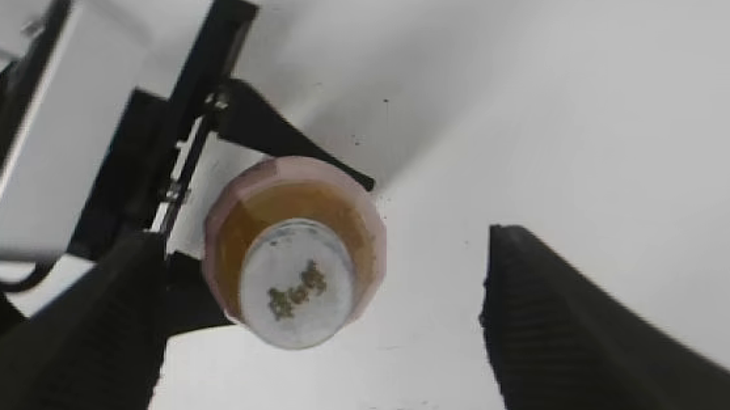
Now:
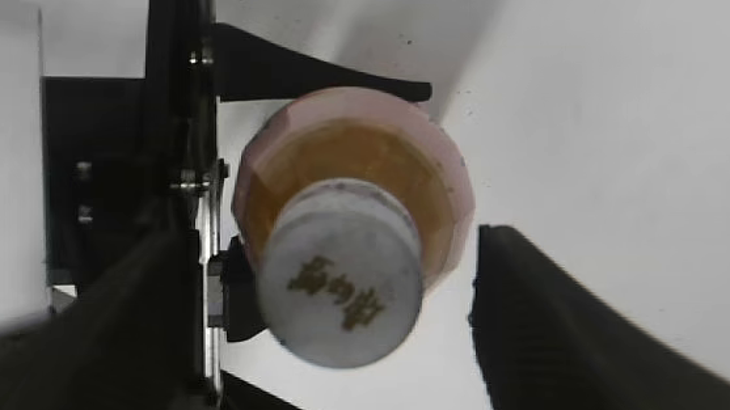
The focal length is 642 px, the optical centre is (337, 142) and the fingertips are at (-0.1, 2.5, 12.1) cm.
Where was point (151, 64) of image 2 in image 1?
[177, 92]
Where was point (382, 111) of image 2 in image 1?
[344, 186]
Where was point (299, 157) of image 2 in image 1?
[279, 198]
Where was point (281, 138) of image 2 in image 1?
[269, 180]
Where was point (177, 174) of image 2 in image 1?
[166, 183]
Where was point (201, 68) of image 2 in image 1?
[211, 108]
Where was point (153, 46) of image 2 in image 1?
[184, 79]
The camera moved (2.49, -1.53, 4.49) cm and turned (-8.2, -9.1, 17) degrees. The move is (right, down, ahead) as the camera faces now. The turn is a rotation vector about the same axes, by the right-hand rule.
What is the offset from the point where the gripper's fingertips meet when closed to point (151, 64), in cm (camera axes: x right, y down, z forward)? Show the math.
Same point in image 1: (177, 92)
Lens distortion: small
Corrected for the turn = (177, 92) rotated by (8.2, 9.1, -17) degrees = (258, 36)
Disparity in x = 258 - 151 = 107 px
Pixels from centre = 258 - 337 = -79 px
Depth = (focal length · move right - pixels from centre · move ahead) / disparity = (642 · 2.49 - (-79) · 4.49) / 107 = (1598.58 - (-354.71)) / 107 = 1953.29 / 107 = 18.3 cm
Right of the camera = (x - centre x) · depth / focal length = (151 - 337) · 18.3 / 642 = -5.3 cm
Down from the camera = (y - centre y) · depth / focal length = (64 - 142) · 18.3 / 642 = -2.2 cm
From the fingertips = (right, down, depth) - fingertips = (-5.3, -2.2, 18.3) - (-0.1, 2.5, 12.1) = (-5.2, -4.7, 6.2) cm
Would the fingertips close on that exact spot? no
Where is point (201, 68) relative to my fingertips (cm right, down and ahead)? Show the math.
Same point in image 1: (211, 108)
Lens distortion: small
Corrected for the turn = (211, 108) rotated by (8.2, 9.1, -17) degrees = (294, 41)
Disparity in x = 294 - 201 = 93 px
Pixels from centre = 294 - 337 = -43 px
Depth = (focal length · move right - pixels from centre · move ahead) / disparity = (642 · 2.49 - (-43) · 4.49) / 93 = (1598.58 - (-193.07)) / 93 = 1791.65 / 93 = 19.3 cm
Right of the camera = (x - centre x) · depth / focal length = (201 - 337) · 19.3 / 642 = -4.1 cm
Down from the camera = (y - centre y) · depth / focal length = (68 - 142) · 19.3 / 642 = -2.2 cm
From the fingertips = (right, down, depth) - fingertips = (-4.1, -2.2, 19.3) - (-0.1, 2.5, 12.1) = (-4.0, -4.7, 7.2) cm
Would the fingertips close on that exact spot? no
